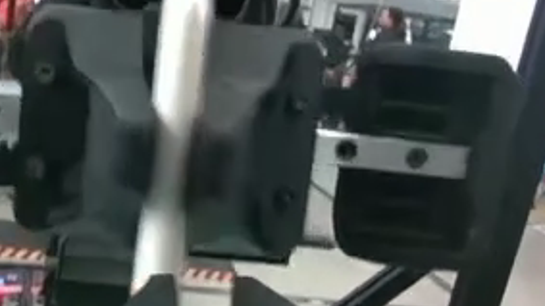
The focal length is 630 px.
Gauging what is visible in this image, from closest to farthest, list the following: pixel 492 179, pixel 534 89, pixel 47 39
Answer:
pixel 47 39 → pixel 492 179 → pixel 534 89

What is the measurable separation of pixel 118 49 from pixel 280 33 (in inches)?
1.63

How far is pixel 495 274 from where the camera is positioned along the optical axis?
61.8cm

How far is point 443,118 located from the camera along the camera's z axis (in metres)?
0.197

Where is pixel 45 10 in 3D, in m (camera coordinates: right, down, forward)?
(-0.057, -0.036, 0.150)

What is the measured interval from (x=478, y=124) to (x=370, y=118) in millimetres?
29

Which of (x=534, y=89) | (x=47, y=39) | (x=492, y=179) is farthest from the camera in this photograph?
(x=534, y=89)

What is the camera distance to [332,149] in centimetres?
18.2

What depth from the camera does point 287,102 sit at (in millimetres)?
163

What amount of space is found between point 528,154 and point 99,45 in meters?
0.518

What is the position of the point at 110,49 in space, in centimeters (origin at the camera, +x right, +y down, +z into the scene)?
(-3.9, -2.5, 14.9)

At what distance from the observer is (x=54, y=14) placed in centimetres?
15.0

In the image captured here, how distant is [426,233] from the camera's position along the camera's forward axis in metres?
0.195

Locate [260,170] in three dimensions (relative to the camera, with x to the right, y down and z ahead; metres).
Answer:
(-0.004, 0.005, 0.162)

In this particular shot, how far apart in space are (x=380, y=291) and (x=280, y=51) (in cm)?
46.2

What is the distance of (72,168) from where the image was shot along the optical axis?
15.4 centimetres

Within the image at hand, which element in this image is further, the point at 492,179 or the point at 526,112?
the point at 526,112

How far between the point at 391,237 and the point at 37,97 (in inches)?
4.27

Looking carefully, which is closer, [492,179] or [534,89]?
[492,179]

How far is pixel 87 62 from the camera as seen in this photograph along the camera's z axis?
5.66 inches

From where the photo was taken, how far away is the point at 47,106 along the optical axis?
15.1 cm

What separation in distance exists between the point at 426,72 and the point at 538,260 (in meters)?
4.713
